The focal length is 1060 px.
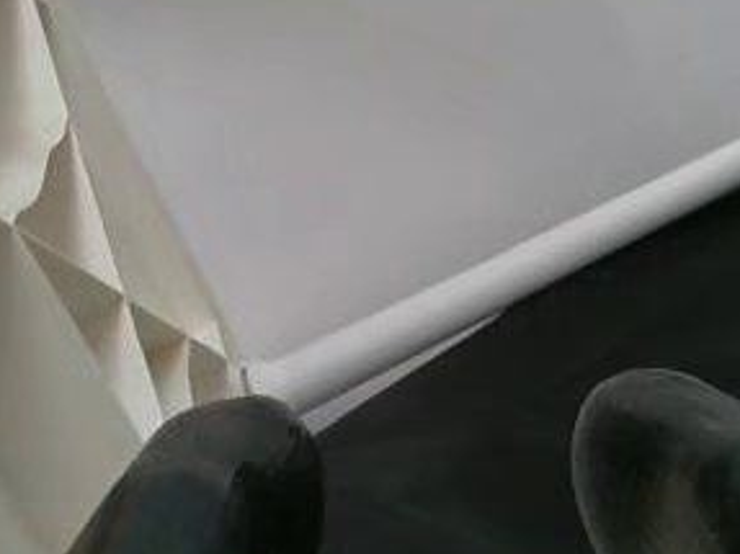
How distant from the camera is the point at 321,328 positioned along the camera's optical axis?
2.267 feet

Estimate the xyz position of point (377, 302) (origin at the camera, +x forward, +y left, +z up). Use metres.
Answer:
(0.707, -0.006, -0.018)

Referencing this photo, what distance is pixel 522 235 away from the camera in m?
0.727

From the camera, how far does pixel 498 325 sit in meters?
0.619

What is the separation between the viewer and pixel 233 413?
8.8cm

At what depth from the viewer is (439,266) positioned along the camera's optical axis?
28.34 inches

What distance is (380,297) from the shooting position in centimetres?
70.7

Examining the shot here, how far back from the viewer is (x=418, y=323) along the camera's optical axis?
2.094 feet

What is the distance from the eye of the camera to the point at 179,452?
7.8 centimetres

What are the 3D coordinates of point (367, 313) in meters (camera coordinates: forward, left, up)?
(0.705, 0.001, -0.024)

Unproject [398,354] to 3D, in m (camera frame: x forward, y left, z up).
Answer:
(0.636, -0.018, -0.047)

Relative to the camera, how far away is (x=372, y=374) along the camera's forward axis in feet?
2.082
